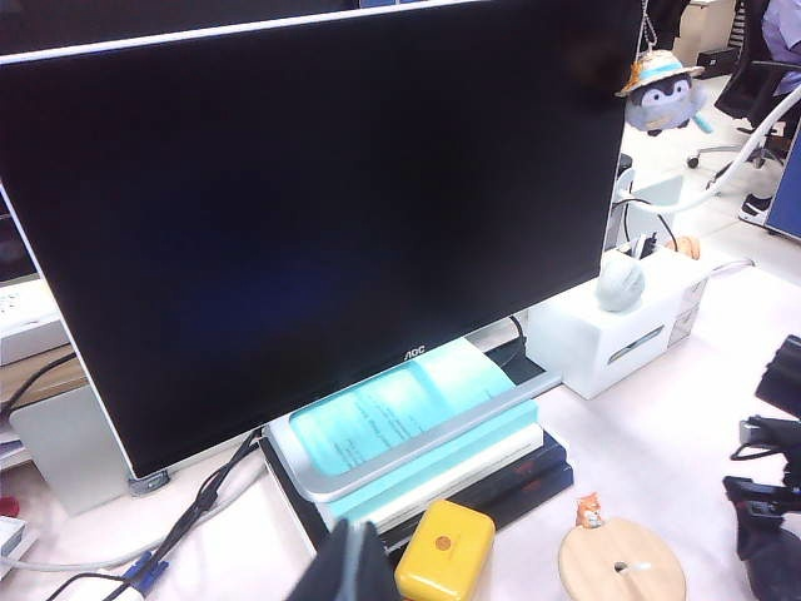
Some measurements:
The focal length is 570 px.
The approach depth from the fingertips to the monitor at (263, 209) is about 325 millimeters.
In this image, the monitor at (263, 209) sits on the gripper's left.
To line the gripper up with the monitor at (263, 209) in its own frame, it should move 100 millimeters left and 61 millimeters down.
